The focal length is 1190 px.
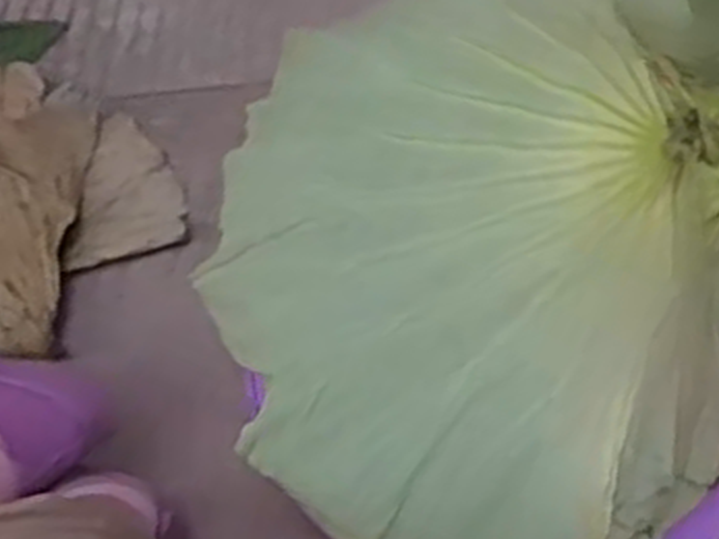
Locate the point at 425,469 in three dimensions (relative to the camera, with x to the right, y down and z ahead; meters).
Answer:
(0.046, 0.134, 0.813)

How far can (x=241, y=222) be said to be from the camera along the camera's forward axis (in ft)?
3.055

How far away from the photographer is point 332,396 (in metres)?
0.837

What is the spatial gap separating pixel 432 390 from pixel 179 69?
2.049 feet

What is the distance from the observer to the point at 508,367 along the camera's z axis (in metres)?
0.806

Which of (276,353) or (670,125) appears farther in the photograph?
(276,353)

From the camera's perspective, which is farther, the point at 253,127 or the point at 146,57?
the point at 146,57

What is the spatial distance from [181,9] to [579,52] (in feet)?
2.166

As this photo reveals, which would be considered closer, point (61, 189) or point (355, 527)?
point (355, 527)

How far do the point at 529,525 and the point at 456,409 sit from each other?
0.090 metres

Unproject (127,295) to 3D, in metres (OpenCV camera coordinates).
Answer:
(-0.215, 0.023, 1.176)

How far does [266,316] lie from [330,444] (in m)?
0.112

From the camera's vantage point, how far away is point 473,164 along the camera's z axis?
2.785ft

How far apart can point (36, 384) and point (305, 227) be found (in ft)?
0.813

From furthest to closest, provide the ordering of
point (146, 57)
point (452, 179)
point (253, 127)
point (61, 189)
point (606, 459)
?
point (146, 57)
point (61, 189)
point (253, 127)
point (452, 179)
point (606, 459)

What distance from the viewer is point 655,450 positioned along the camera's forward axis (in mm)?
776

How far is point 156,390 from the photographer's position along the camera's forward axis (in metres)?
1.179

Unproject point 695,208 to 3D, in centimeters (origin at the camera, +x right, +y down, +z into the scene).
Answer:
(22.8, -4.1, 78.7)

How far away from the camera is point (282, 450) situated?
33.54 inches

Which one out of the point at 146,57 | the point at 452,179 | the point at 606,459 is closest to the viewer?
the point at 606,459

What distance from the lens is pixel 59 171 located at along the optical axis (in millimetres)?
1242

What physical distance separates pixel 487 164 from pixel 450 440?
19.5 centimetres

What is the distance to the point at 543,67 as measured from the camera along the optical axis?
0.870 metres
